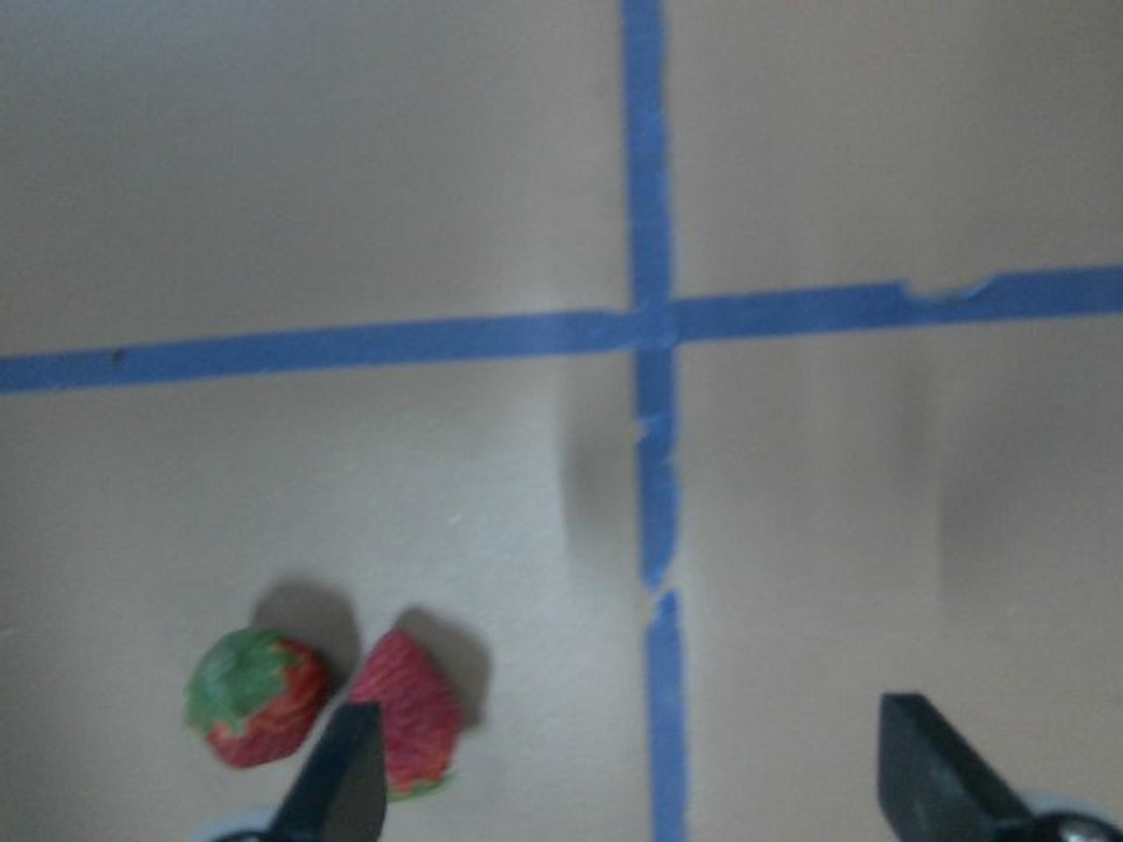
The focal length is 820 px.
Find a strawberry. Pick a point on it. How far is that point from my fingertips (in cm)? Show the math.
Where the fingertips would meet: at (625, 717), depth: about 16.0 cm
Strawberry: at (258, 685), depth: about 19.2 cm
Forward = object depth - fingertip depth = 19.2 - 16.0 = 3.2 cm
Right of the fingertips: about -8.4 cm
Down from the fingertips: about 0.4 cm
Straight-line distance = sqrt(forward^2 + right^2 + down^2) = sqrt(3.2^2 + (-8.4)^2 + 0.4^2) = 9.0 cm
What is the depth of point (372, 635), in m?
0.212
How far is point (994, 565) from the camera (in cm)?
18.2
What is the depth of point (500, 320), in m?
0.191
